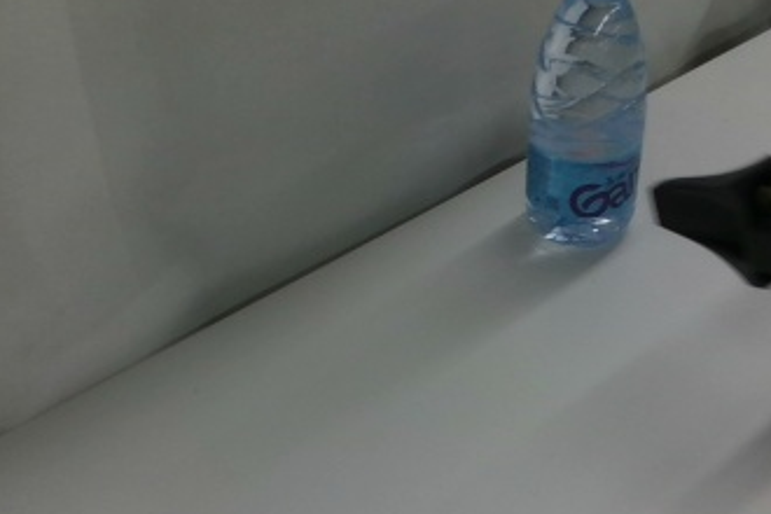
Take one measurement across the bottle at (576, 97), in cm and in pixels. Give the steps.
Actual size ≈ 6.0 cm
Edge pixels: (534, 94), (644, 102)
Size in pixels = √((644 − 534)² + (102 − 94)²) = 110 px
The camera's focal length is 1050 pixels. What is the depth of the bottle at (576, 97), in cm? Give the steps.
Depth = focal length × actual size / size in pixels = 1050 × 6.0 / 110 = 57.3 cm
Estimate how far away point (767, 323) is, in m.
0.56
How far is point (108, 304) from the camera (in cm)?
55.1
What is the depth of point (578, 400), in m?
0.54
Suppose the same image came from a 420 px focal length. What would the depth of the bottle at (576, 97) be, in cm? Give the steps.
Depth = focal length × actual size / size in pixels = 420 × 6.0 / 110 = 22.9 cm
